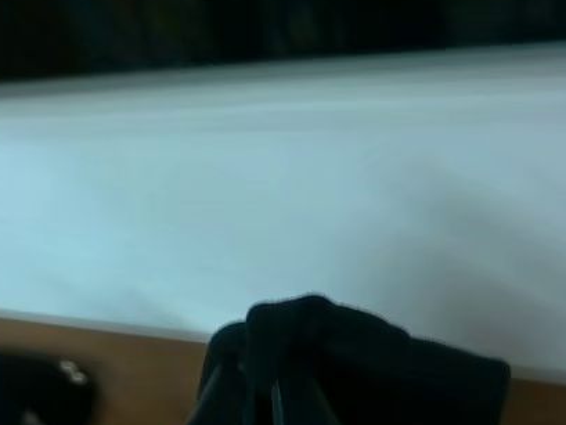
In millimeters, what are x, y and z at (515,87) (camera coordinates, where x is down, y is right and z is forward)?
(-91, 169, 332)

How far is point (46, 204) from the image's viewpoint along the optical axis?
52.0 centimetres

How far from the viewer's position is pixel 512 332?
50.9cm

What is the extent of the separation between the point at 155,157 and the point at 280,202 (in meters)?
0.130

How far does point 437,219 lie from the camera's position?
0.420 meters

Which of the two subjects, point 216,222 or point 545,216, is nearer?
point 545,216

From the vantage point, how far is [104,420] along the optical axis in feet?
1.890

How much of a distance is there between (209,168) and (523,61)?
27.7 cm

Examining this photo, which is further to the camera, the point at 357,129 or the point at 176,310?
the point at 176,310

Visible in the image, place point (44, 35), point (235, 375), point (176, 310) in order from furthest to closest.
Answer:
point (176, 310) → point (44, 35) → point (235, 375)

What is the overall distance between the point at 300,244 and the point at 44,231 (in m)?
0.331

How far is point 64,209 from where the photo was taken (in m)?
0.519

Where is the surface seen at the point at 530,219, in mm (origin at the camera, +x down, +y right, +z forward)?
(6, 216, 400)

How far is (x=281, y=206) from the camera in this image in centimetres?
44.8

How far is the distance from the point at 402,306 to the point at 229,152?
10.49 inches

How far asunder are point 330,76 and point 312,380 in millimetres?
331

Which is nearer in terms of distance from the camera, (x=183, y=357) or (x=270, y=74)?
(x=270, y=74)

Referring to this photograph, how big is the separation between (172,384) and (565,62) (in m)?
0.560

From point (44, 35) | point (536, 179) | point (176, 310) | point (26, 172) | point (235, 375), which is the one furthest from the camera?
point (176, 310)

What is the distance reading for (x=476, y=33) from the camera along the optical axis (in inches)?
13.72

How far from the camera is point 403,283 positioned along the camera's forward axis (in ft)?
1.606

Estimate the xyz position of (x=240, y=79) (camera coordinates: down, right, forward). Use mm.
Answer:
(-117, -38, 392)

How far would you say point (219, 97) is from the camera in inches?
15.18
